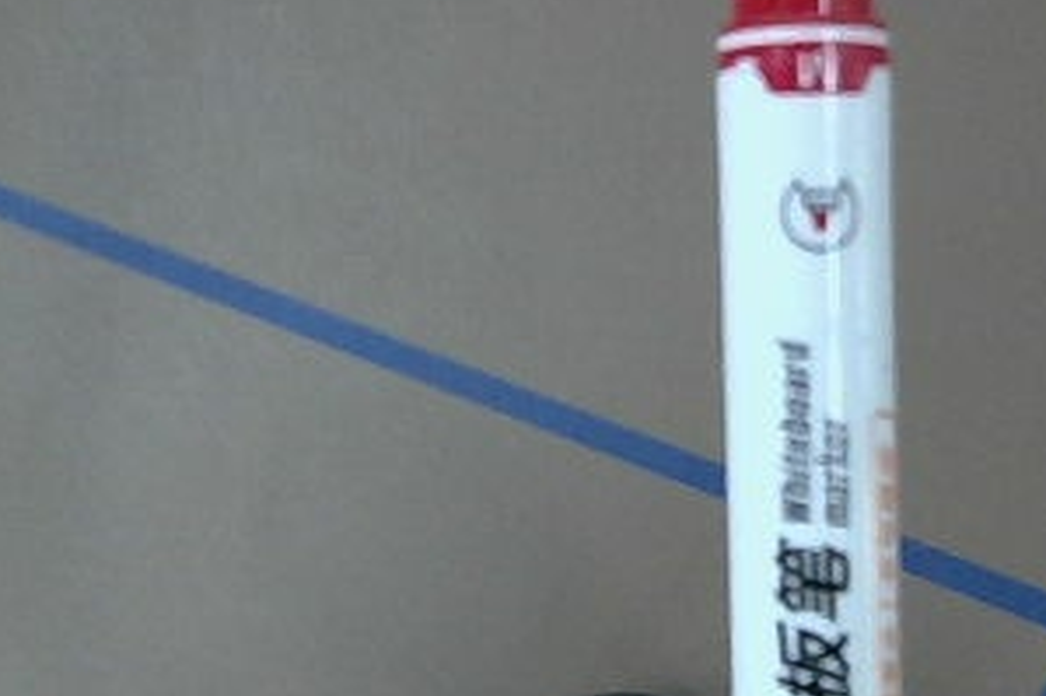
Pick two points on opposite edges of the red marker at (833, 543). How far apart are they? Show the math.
True span ≈ 1.4 cm
Endpoints: (729, 545), (897, 542)
Span in pixels = √((897 - 729)² + (545 - 542)²) = 168 px
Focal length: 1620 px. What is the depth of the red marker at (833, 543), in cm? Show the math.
Depth = focal length × true span / span in pixels = 1620 × 1.4 / 168 = 13.5 cm
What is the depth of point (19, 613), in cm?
50.8
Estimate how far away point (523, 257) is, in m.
0.414
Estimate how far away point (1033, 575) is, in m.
0.410
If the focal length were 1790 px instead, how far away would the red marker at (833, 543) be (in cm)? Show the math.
Depth = focal length × true span / span in pixels = 1790 × 1.4 / 168 = 14.9 cm
